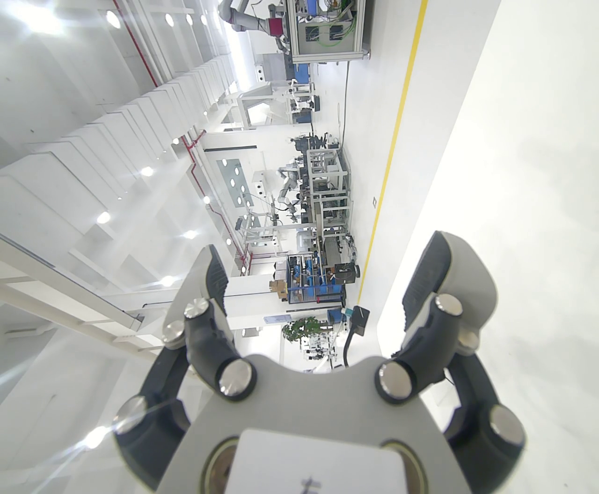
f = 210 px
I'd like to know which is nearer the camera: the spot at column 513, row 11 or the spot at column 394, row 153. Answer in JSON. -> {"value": "spot at column 513, row 11"}
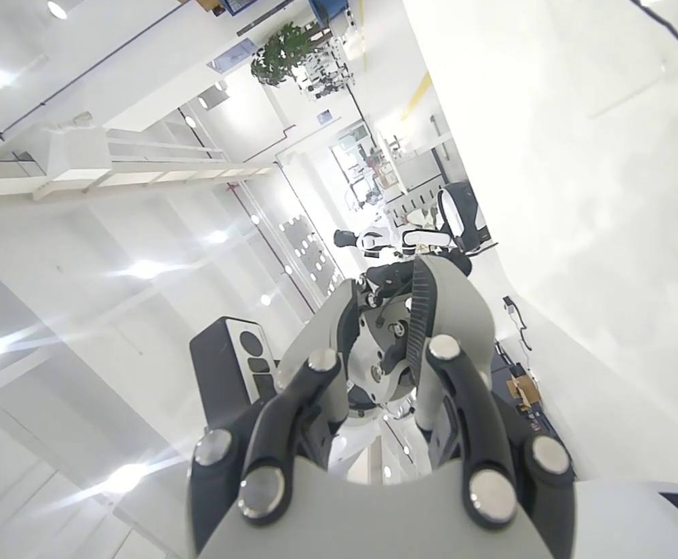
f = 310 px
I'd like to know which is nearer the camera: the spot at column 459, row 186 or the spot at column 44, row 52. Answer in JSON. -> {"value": "spot at column 459, row 186"}
